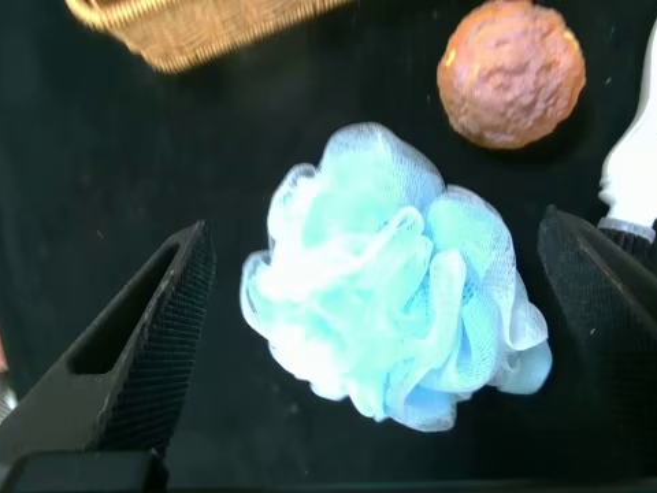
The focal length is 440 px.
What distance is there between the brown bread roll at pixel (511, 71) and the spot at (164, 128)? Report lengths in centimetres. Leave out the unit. 22.6
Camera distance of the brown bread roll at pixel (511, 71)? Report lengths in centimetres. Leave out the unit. 20.9
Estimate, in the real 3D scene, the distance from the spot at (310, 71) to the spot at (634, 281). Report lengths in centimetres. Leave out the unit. 24.6
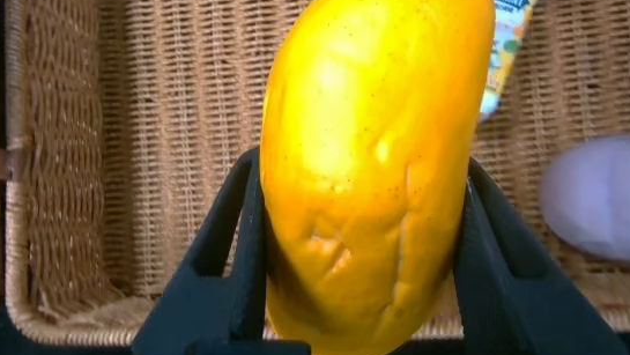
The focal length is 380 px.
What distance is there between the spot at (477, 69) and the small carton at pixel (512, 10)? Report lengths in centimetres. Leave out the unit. 12.8
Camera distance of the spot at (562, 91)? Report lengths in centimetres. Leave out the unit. 22.7
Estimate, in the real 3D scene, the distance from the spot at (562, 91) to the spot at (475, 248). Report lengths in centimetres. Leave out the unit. 18.5
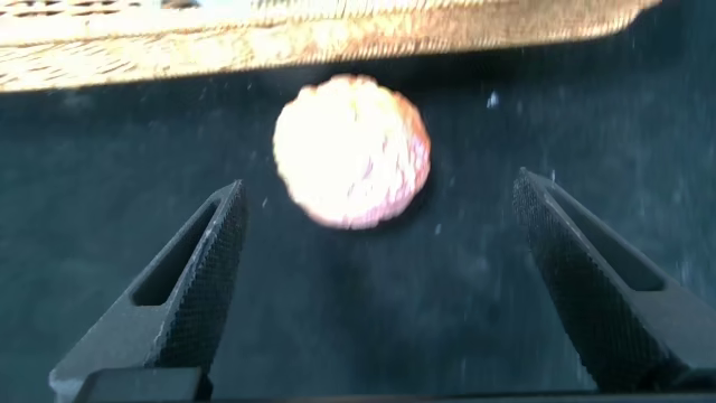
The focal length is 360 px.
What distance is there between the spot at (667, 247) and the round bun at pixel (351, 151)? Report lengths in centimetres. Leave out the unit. 20.2
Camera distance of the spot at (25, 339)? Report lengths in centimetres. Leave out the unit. 21.2
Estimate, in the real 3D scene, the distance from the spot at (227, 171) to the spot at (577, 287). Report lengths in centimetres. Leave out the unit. 18.0
